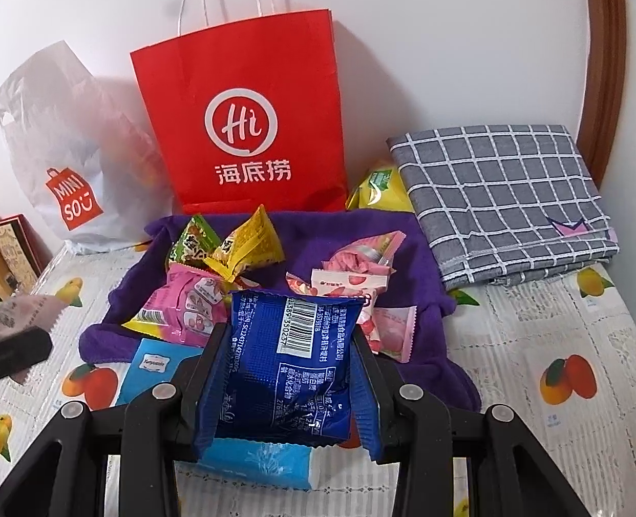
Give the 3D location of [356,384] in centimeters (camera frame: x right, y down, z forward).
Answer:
(1.3, 4.0, 9.6)

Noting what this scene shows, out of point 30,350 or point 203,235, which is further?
point 203,235

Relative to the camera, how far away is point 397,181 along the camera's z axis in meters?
0.40

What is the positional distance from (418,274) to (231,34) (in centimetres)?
31.0

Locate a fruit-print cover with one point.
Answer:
(564, 364)

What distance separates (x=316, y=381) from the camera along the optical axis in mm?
100

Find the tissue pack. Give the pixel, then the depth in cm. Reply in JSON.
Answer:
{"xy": [151, 364], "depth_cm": 21.1}

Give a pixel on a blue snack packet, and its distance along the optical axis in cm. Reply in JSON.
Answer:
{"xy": [290, 364], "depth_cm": 10.2}

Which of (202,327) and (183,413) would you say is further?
(202,327)

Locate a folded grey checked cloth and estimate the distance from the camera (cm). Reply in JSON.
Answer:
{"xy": [502, 195], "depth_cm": 36.5}

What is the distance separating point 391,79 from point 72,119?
427 mm

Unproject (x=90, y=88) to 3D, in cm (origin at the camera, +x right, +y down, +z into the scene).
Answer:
(-28.9, -22.2, 28.6)

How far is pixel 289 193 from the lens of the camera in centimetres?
38.5

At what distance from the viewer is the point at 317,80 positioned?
29.1cm

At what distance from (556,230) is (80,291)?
66.2cm

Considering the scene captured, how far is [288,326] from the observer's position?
0.367 feet

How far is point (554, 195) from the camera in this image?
14.25 inches

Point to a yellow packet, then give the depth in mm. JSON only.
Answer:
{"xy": [379, 187], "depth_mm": 394}

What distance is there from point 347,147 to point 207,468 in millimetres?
437

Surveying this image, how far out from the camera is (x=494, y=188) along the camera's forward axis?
36.9cm

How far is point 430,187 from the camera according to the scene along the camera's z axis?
363 mm

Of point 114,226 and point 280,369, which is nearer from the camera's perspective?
point 280,369
